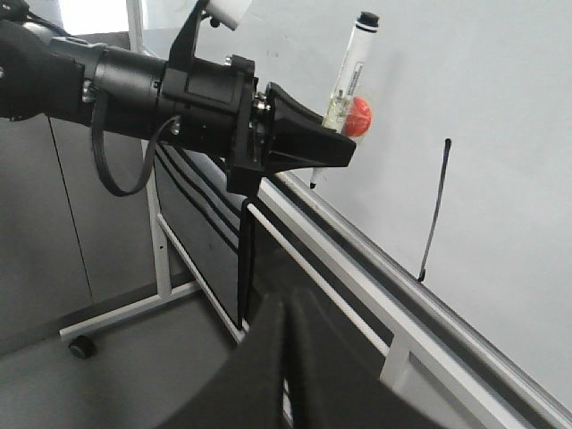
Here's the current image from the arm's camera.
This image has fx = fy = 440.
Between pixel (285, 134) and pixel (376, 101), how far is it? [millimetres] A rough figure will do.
They're about 102 mm apart.
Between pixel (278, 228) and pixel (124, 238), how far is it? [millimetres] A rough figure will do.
They're about 694 mm apart.
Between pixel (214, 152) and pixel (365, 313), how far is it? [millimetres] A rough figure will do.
They're about 255 mm apart.
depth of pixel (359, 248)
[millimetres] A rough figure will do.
428 mm or so.
